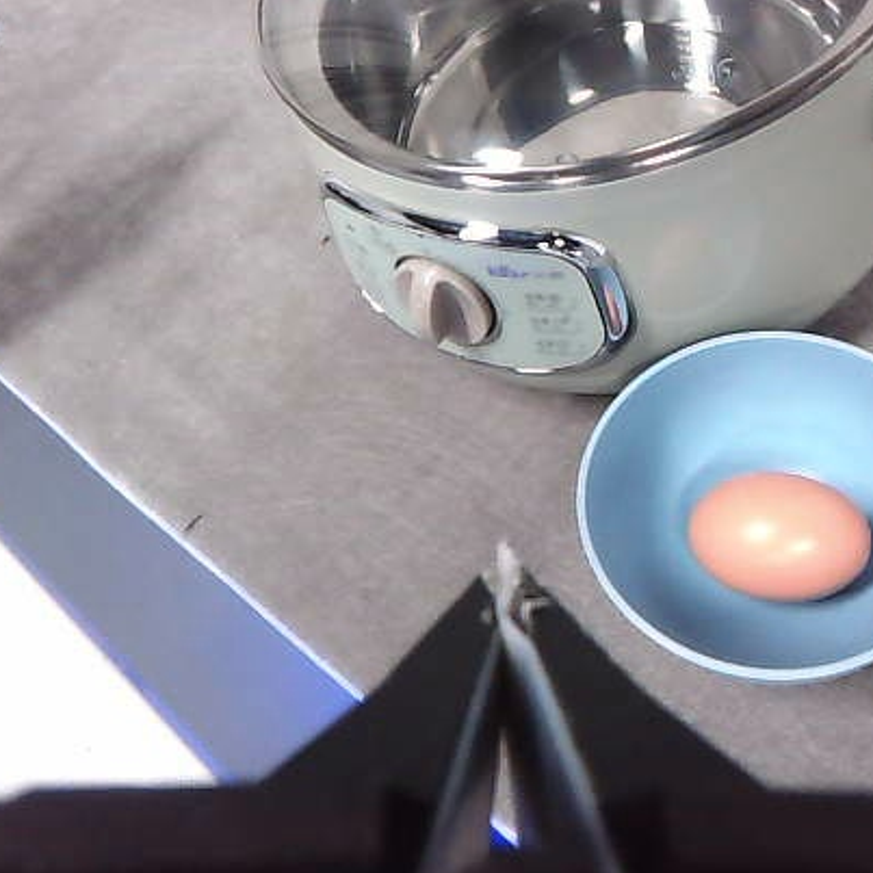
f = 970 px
How far is the lid @ x=598, y=11 away from the egg @ x=780, y=536 in metres? Return JSON.
Answer: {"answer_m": 0.263}
Hey, how wide's the egg @ x=780, y=536 in metres? Return JSON.
Answer: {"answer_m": 0.060}
ok so the lid @ x=598, y=11 and the egg @ x=780, y=536, which one is further away from the camera in this shot
Return JSON.
Answer: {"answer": "lid"}
